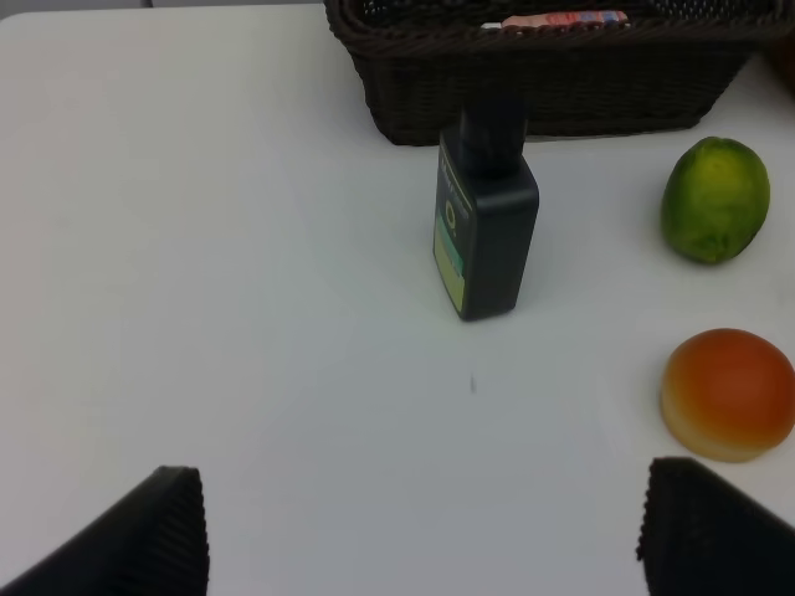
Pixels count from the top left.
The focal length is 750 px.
**Viewed from the camera, which direction does the peach-like fruit at (728, 392) move if it trades places with the pump bottle at (485, 211): left or right?**
left

**Is the dark basket at (547, 73) neither right of the centre nor in the exact middle of the photo?**
no

**If the pump bottle at (485, 211) stays put and the peach-like fruit at (728, 392) is nudged so they touch, which way is the peach-like fruit at (728, 392) nudged, left or right, as the camera sees it?**
left

**In top-left-origin pixel coordinates, would checking whether the y of the pump bottle at (485, 211) is below the y of the peach-like fruit at (728, 392) numerically return true?**
yes

